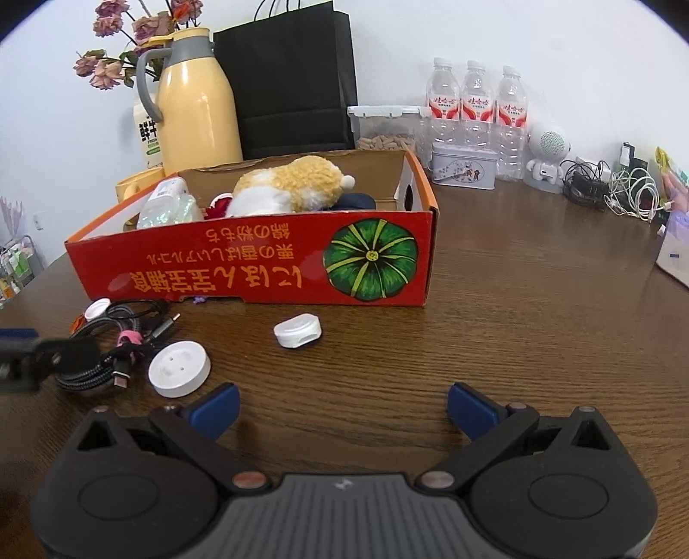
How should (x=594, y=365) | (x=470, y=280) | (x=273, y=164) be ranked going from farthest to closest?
(x=273, y=164)
(x=470, y=280)
(x=594, y=365)

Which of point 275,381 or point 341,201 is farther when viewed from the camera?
point 341,201

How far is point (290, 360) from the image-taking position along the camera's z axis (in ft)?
0.613

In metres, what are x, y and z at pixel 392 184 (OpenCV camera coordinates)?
(0.060, -0.159, 0.378)

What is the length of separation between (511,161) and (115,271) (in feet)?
2.005

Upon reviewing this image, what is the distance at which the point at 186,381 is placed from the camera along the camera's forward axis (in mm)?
163

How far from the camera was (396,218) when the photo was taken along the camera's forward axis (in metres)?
0.177

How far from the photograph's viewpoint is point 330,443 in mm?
142

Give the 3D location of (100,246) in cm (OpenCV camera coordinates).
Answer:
(-20.6, -5.4, 20.8)

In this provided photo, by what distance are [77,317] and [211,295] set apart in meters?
0.147

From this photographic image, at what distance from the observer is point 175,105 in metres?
0.358

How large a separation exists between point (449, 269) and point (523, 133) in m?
0.404

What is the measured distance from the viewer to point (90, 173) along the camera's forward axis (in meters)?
0.763

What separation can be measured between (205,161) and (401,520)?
518 millimetres

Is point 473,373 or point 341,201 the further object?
point 341,201

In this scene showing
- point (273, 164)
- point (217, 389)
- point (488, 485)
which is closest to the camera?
point (488, 485)

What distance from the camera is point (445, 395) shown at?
0.159 meters

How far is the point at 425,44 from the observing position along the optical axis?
0.425m

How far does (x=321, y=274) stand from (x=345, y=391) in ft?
0.262

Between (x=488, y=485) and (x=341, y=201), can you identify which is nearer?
(x=488, y=485)

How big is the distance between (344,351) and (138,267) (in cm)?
18.0

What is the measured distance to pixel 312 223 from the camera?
0.185 meters

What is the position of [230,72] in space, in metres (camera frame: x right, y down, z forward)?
(-0.214, -0.443, 0.445)
